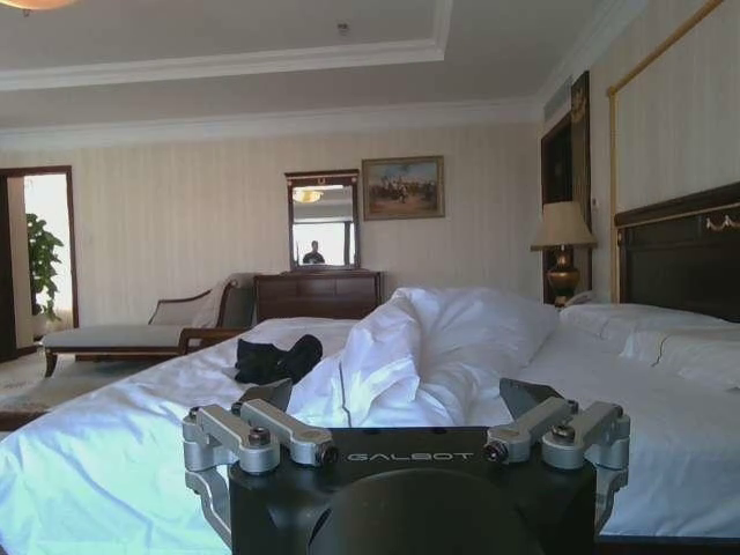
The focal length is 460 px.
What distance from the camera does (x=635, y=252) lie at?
2510 millimetres

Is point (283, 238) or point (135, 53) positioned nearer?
point (135, 53)

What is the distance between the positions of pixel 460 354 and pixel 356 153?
11.951ft

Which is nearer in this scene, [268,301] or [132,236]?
[268,301]

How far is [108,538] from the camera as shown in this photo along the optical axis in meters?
0.896

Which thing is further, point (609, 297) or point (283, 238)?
point (283, 238)

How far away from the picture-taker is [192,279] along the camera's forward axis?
470.8 centimetres

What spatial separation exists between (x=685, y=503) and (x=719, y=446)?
12.7 centimetres

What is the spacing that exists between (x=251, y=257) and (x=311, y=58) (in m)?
2.014

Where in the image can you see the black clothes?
(275, 359)

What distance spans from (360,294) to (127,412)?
10.227ft

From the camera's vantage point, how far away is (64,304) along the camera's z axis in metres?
5.305

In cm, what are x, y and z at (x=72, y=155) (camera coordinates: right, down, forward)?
(-316.7, -136.1, 478.2)

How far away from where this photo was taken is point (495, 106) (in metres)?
4.380

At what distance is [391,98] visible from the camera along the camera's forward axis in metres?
4.258

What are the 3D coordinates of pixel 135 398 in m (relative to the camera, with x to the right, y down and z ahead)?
(-0.559, 0.272, 1.075)

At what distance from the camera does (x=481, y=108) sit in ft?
14.409

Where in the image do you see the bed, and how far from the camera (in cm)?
(105, 463), 92.0 cm

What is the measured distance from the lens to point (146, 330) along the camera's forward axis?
4243mm
